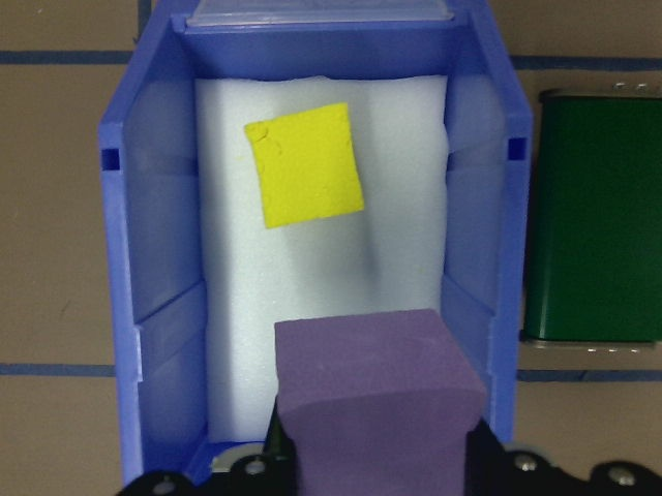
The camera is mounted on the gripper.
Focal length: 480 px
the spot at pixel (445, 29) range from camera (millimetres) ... 280
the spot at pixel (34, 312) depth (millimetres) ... 379
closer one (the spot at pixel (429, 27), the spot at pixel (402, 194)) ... spot at pixel (429, 27)
